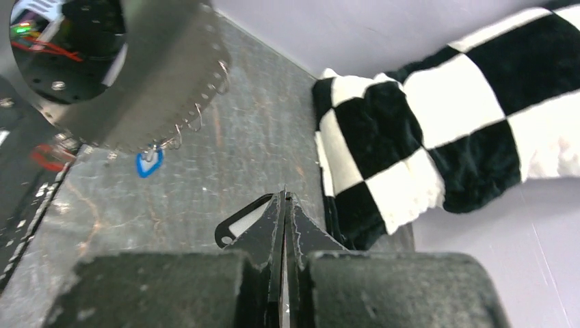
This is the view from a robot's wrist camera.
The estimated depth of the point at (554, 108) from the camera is 18.2 in.
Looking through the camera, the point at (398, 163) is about 20.4 in away.
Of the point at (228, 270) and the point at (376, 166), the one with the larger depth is the point at (376, 166).
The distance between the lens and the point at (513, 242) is 23.3 in.
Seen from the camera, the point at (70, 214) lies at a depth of 12.7 in.
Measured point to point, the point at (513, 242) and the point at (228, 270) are 29.1 in apart.
